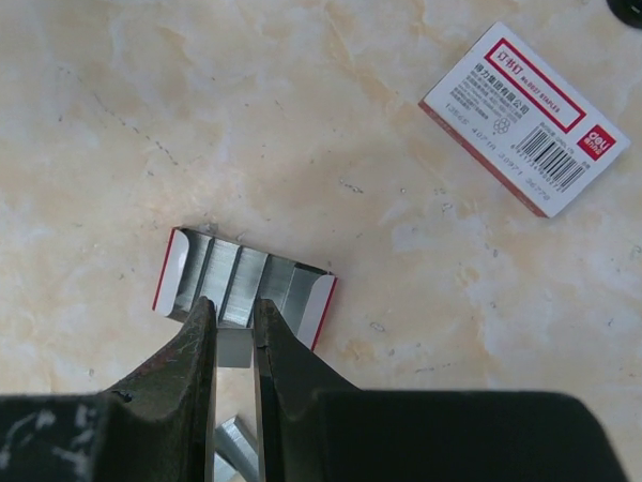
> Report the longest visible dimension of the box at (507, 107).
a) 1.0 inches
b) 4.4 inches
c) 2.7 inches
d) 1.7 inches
c
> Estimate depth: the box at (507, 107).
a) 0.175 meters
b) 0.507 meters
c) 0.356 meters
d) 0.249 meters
a
